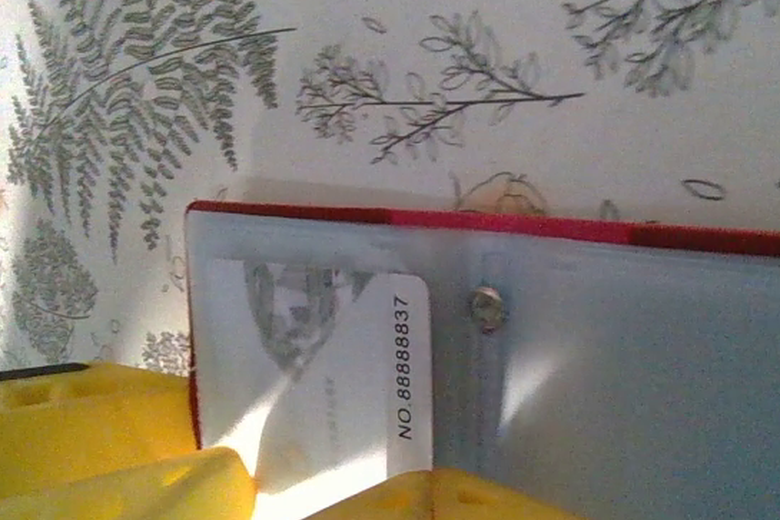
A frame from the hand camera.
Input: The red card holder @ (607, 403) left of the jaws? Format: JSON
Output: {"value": false}
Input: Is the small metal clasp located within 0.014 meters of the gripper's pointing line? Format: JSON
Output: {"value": false}
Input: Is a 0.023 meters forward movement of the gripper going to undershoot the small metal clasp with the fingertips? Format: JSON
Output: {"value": false}
